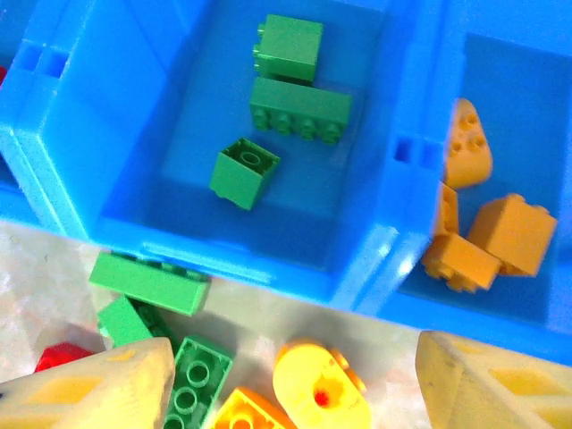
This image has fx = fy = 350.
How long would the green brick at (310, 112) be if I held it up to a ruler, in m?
About 0.063 m.
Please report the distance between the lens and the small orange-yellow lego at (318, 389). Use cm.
Around 19.3 cm.
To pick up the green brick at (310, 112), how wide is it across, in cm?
3.2 cm
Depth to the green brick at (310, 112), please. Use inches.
8.6 in.
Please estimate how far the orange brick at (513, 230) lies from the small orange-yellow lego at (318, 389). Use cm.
Estimated: 14.8 cm.
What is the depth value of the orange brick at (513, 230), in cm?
The camera is 20.7 cm from the orange brick at (513, 230).
